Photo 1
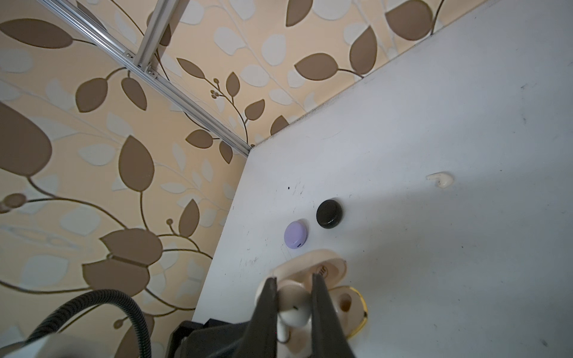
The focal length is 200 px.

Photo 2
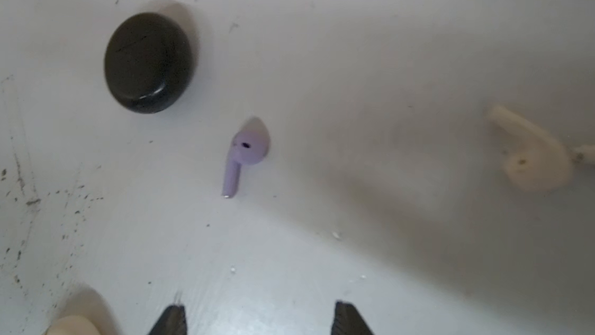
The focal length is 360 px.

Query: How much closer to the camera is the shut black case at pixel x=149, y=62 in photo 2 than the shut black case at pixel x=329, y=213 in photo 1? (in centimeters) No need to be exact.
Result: 17
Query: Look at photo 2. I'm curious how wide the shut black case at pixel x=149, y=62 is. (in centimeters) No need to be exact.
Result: 5
